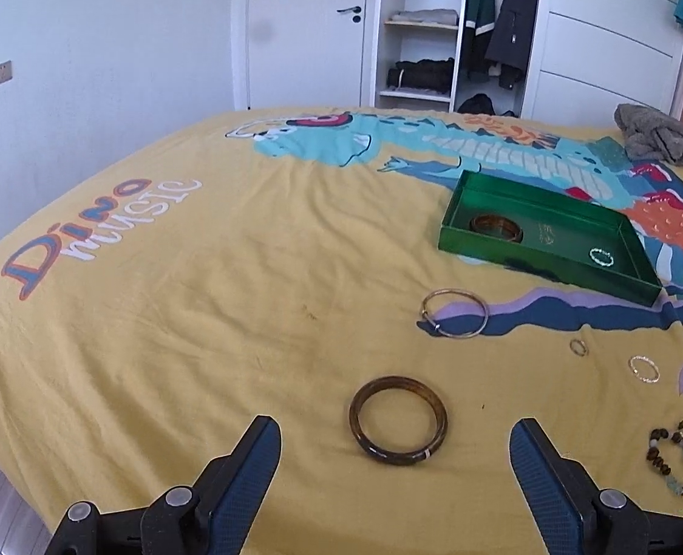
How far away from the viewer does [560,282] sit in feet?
1.305

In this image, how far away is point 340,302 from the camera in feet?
1.239

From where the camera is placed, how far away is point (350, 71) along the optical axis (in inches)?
82.81

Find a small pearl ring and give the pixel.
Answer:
(601, 256)

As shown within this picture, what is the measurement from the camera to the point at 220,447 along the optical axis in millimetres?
249

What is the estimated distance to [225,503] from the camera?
69 millimetres

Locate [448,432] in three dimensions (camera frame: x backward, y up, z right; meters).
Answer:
(-0.255, -0.116, 0.079)

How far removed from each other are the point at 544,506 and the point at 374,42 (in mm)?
1814

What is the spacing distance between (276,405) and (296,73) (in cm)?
243.8

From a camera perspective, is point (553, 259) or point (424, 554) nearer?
point (424, 554)

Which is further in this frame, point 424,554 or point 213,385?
point 213,385

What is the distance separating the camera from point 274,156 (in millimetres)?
736

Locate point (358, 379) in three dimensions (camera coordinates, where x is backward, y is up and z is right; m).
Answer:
(-0.302, -0.084, 0.013)

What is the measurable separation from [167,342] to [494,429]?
0.298m

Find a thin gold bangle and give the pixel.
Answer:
(455, 312)

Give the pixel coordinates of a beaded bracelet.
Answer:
(676, 460)

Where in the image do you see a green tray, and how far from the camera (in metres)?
(626, 286), 0.359 metres

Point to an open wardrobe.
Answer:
(460,10)

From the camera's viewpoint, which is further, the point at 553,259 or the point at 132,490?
the point at 553,259

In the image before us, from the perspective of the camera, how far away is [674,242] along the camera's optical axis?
0.444 meters

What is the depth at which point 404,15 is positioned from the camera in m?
1.550

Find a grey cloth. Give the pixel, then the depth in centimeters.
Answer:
[662, 138], 67.1 centimeters

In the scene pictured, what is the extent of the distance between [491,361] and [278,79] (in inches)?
98.50
